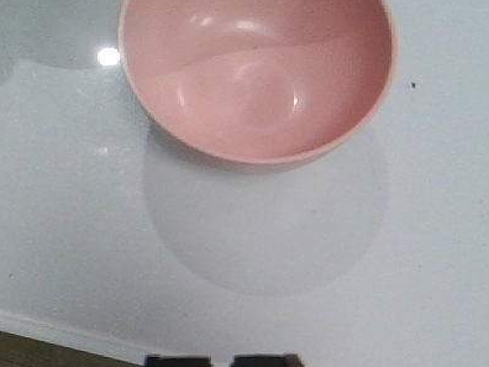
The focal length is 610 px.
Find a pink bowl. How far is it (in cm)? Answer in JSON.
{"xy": [257, 57], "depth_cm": 34.5}
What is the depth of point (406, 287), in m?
0.323
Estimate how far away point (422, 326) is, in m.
0.318
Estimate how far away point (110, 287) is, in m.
0.315
